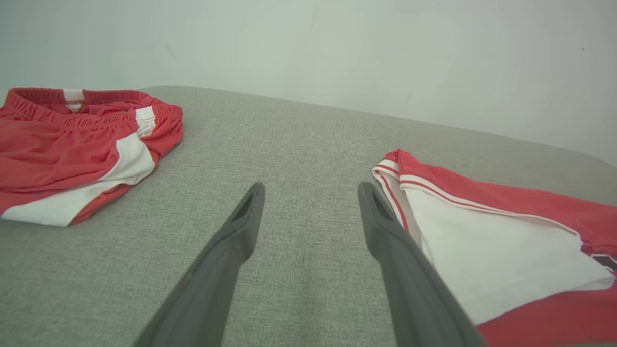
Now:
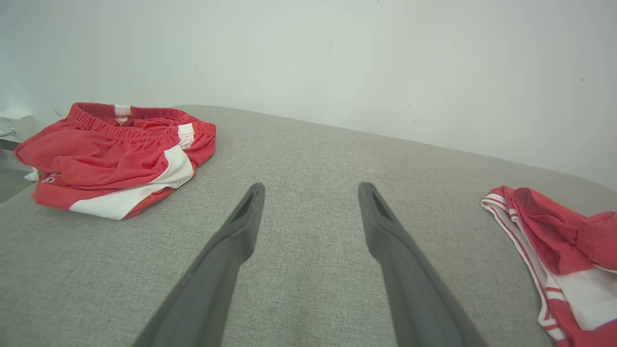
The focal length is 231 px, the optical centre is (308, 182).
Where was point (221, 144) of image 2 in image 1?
[190, 129]
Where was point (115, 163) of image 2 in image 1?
[57, 158]
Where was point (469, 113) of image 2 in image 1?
[464, 87]
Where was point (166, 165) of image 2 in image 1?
[116, 157]
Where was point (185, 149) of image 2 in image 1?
[144, 137]
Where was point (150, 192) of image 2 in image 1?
[99, 191]
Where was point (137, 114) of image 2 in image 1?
[92, 99]
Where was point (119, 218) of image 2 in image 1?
[64, 224]
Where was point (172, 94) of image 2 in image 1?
[142, 75]
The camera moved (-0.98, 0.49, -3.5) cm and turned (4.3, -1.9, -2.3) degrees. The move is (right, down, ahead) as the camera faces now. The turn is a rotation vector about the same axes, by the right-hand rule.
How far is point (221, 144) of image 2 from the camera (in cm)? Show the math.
In image 1: (190, 129)
Lens distortion: small
With the camera's turn undone = (190, 129) rotated by (-4.3, 1.9, 2.3) degrees = (203, 143)
Shift in x = 203 - 221 = -18 px
Pixels from centre = 203 - 308 = -105 px
Depth = (focal length * move right - pixels from centre * move ahead) / shift = (231 * (-0.98) - (-105) * (-3.5)) / (-18) = (-226.38 - 367.5) / (-18) = -593.88 / (-18) = 33.0 cm
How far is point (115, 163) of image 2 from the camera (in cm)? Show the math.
In image 1: (57, 158)
Lens distortion: too large to triangulate
Estimated depth ~ 24.0 cm
